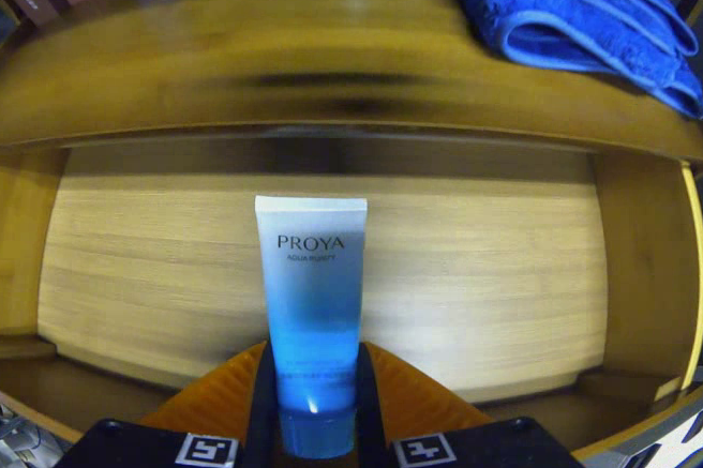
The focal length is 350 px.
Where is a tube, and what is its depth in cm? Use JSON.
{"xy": [309, 226], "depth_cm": 11.1}
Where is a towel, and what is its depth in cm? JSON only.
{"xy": [542, 25], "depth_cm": 11.0}
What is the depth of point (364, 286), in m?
0.215
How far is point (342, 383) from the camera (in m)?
0.121
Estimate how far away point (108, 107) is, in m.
0.146
